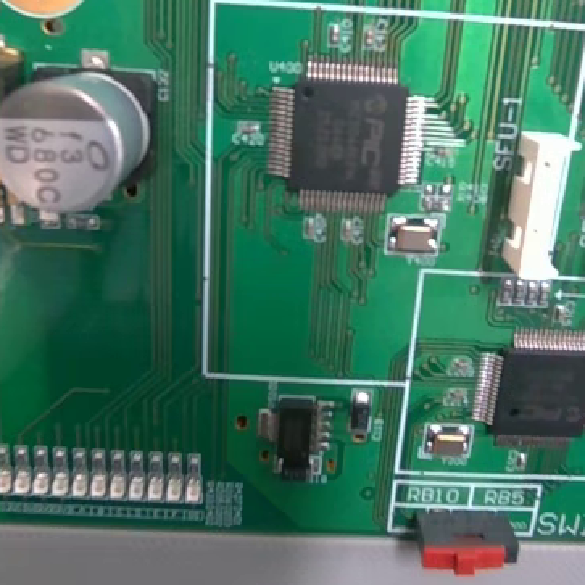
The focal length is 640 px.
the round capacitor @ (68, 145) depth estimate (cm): 4.7
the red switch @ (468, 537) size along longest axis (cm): 1.0
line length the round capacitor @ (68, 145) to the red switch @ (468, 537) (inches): 2.2
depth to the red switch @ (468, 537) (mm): 65
